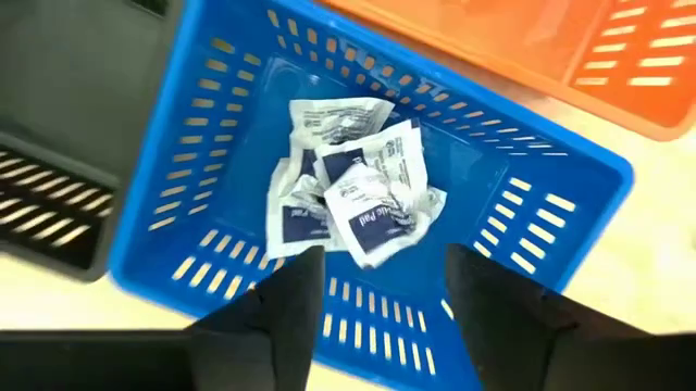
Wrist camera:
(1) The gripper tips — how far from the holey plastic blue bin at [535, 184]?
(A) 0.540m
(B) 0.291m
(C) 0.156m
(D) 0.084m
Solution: (D) 0.084m
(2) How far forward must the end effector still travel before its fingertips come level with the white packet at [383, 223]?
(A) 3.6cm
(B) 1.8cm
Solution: (A) 3.6cm
